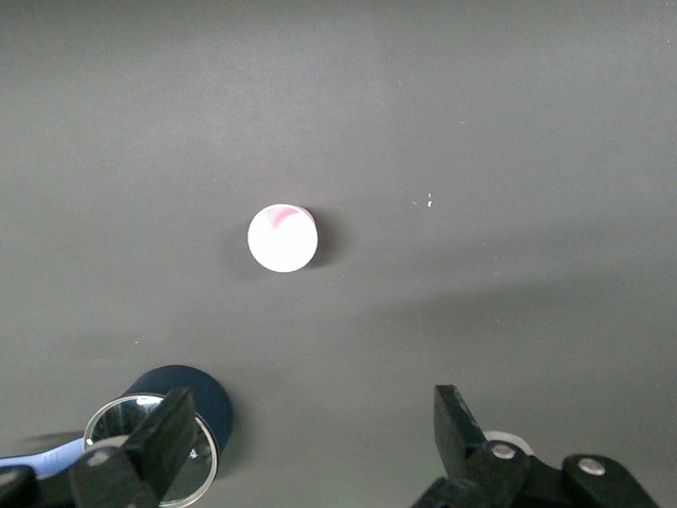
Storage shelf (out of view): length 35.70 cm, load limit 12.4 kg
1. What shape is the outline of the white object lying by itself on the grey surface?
Its outline is round, close to a circle.
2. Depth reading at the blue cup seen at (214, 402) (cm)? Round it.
55 cm
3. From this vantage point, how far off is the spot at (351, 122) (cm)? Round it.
49 cm
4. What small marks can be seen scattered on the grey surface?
Tiny white specks
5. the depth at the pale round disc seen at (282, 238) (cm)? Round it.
49 cm
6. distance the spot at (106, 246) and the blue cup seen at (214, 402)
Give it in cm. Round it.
25 cm
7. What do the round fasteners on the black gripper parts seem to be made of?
Shiny metal
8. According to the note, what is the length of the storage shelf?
35.70 cm
